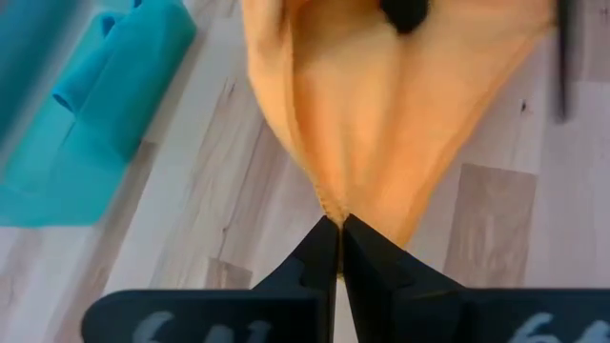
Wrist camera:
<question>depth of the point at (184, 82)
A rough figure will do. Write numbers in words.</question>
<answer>three hundred ten millimetres</answer>
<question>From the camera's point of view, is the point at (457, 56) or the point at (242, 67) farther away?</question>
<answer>the point at (242, 67)</answer>
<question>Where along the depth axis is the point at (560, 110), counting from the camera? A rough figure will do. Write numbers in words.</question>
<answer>two hundred nine millimetres</answer>
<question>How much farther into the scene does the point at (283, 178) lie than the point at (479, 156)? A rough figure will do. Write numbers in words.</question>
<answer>thirty-six millimetres</answer>
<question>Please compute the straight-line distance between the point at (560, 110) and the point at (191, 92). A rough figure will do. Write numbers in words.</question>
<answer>three hundred six millimetres</answer>
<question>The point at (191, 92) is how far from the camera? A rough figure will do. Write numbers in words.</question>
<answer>three hundred four millimetres</answer>
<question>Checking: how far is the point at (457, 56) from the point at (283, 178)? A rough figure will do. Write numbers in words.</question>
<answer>one hundred fifty-eight millimetres</answer>
